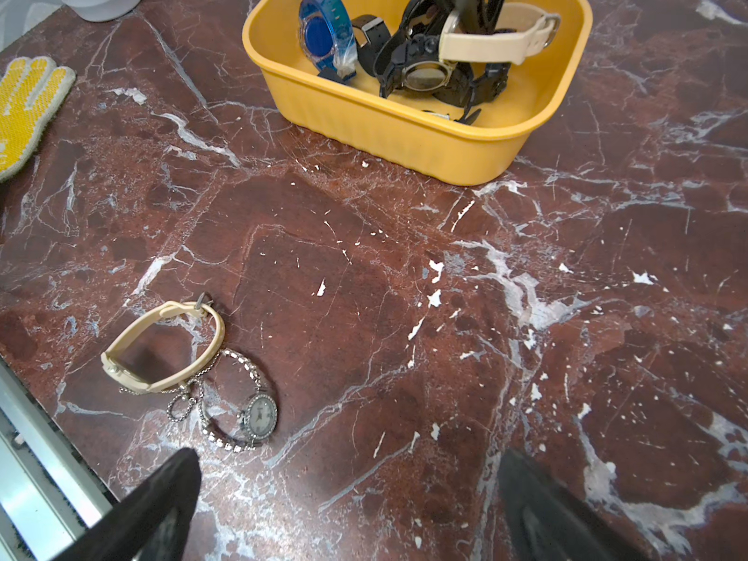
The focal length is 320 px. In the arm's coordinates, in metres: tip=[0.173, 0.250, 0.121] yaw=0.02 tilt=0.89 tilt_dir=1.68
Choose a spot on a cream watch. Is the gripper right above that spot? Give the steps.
Cream watch: pixel (482, 48)
Going straight down, the gripper lands at: (368, 449)
Error right in the image ≈ 0.084 m
Error up in the image ≈ 0.227 m
Image right, in the arm's axes = (cos(yaw), sin(yaw)) = (cos(0.02), sin(0.02)) = (1.000, 0.020)
Image up, in the arm's axes = (-sin(yaw), cos(yaw)) = (-0.020, 1.000)
Move = error right × image right + error up × image up = 0.084 × (1.000, 0.020) + 0.227 × (-0.020, 1.000) = (0.079, 0.229) m
Goal = tip + move = (0.173, 0.250) + (0.079, 0.229) = (0.252, 0.479) m
Length of the move = √(0.079² + 0.229²) = 0.242 m
Lined up (within 0.02 m)? 0.242 ≥ 0.02, so no
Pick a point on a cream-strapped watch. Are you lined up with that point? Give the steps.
Cream-strapped watch: pixel (166, 349)
Going straight down, the gripper lands at: (368, 449)
Error right in the image ≈ -0.148 m
Error up in the image ≈ 0.060 m
Image right, in the arm's axes = (cos(yaw), sin(yaw)) = (cos(0.02), sin(0.02)) = (1.000, 0.020)
Image up, in the arm's axes = (-sin(yaw), cos(yaw)) = (-0.020, 1.000)
Move = error right × image right + error up × image up = -0.148 × (1.000, 0.020) + 0.060 × (-0.020, 1.000) = (-0.149, 0.057) m
Goal = tip + move = (0.173, 0.250) + (-0.149, 0.057) = (0.024, 0.307) m
Length of the move = √((-0.149)² + 0.057²) = 0.160 m
Lined up (within 0.02 m)? 0.160 ≥ 0.02, so no
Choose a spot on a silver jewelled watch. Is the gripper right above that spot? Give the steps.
Silver jewelled watch: pixel (257, 418)
Going straight down, the gripper lands at: (368, 449)
Error right in the image ≈ -0.067 m
Error up in the image ≈ 0.016 m
Image right, in the arm's axes = (cos(yaw), sin(yaw)) = (cos(0.02), sin(0.02)) = (1.000, 0.020)
Image up, in the arm's axes = (-sin(yaw), cos(yaw)) = (-0.020, 1.000)
Move = error right × image right + error up × image up = -0.067 × (1.000, 0.020) + 0.016 × (-0.020, 1.000) = (-0.067, 0.015) m
Goal = tip + move = (0.173, 0.250) + (-0.067, 0.015) = (0.106, 0.265) m
Length of the move = √((-0.067)² + 0.015²) = 0.069 m
Lined up (within 0.02 m)? 0.069 ≥ 0.02, so no
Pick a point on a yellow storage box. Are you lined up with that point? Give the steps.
Yellow storage box: pixel (393, 131)
Going straight down, the gripper lands at: (368, 449)
Error right in the image ≈ 0.025 m
Error up in the image ≈ 0.198 m
Image right, in the arm's axes = (cos(yaw), sin(yaw)) = (cos(0.02), sin(0.02)) = (1.000, 0.020)
Image up, in the arm's axes = (-sin(yaw), cos(yaw)) = (-0.020, 1.000)
Move = error right × image right + error up × image up = 0.025 × (1.000, 0.020) + 0.198 × (-0.020, 1.000) = (0.021, 0.199) m
Goal = tip + move = (0.173, 0.250) + (0.021, 0.199) = (0.194, 0.449) m
Length of the move = √(0.021² + 0.199²) = 0.200 m
Lined up (within 0.02 m)? 0.200 ≥ 0.02, so no
